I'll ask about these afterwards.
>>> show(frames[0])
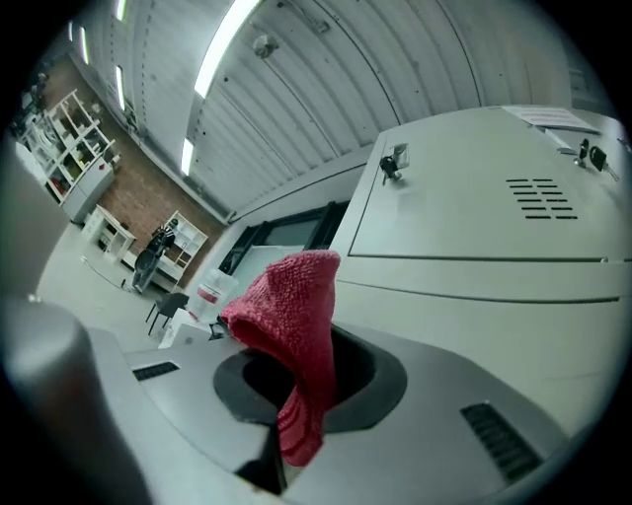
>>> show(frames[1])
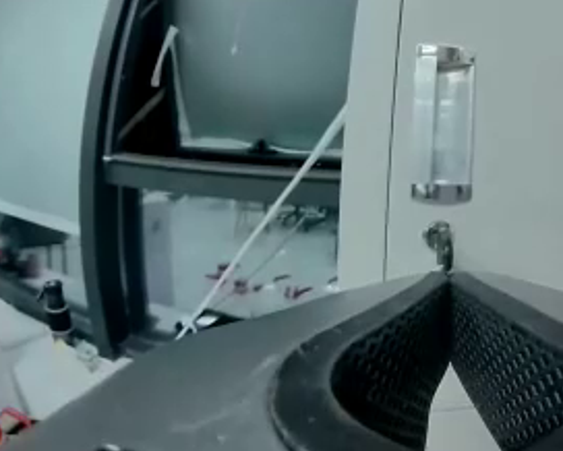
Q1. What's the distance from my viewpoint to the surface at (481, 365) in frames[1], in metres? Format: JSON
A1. {"estimate_m": 0.09}

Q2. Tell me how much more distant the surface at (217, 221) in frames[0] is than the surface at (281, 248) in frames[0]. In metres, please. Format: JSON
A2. {"estimate_m": 1.79}

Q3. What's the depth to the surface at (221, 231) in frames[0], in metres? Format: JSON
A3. {"estimate_m": 3.87}

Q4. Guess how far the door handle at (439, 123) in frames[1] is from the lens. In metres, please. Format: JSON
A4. {"estimate_m": 0.17}

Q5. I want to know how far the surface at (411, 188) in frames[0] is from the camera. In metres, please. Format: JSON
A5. {"estimate_m": 0.16}

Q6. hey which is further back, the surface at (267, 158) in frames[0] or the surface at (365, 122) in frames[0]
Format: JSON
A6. {"estimate": "surface at (267, 158) in frames[0]"}

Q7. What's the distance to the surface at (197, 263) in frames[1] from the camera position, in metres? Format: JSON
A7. {"estimate_m": 1.80}

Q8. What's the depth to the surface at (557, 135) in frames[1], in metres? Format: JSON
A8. {"estimate_m": 0.15}

